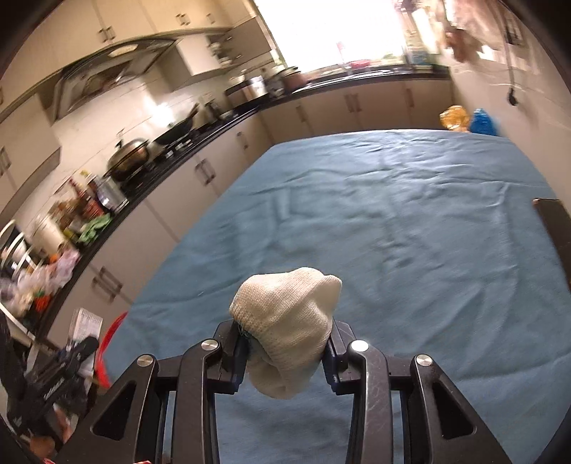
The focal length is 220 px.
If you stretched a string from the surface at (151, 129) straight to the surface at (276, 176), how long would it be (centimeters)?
147.0 centimeters.
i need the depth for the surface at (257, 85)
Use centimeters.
138.6 centimeters.
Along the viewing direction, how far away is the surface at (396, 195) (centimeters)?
27.7 centimeters.
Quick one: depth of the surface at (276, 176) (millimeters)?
460 millimeters.
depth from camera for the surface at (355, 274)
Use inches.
8.5 inches.
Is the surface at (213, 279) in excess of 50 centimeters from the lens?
Nope.
